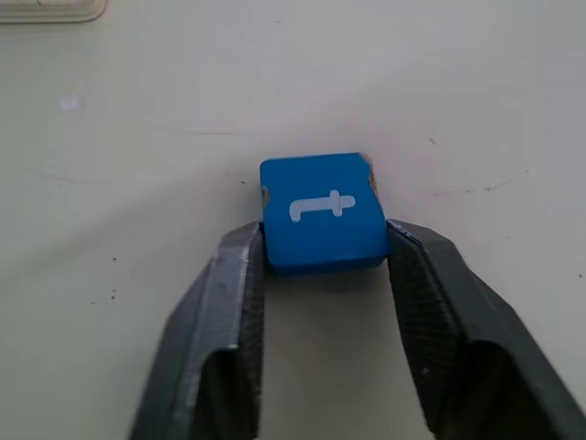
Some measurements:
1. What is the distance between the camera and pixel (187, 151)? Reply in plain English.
The distance between the lens and pixel (187, 151) is 11.8 centimeters.
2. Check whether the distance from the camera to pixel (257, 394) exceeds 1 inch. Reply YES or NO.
YES
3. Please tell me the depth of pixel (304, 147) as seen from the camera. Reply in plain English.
In this image, the depth of pixel (304, 147) is roughly 12.1 centimeters.
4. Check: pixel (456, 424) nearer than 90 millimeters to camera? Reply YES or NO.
YES
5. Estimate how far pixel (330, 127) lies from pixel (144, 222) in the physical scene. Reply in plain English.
The distance separating pixel (144, 222) and pixel (330, 127) is roughly 6.5 centimeters.
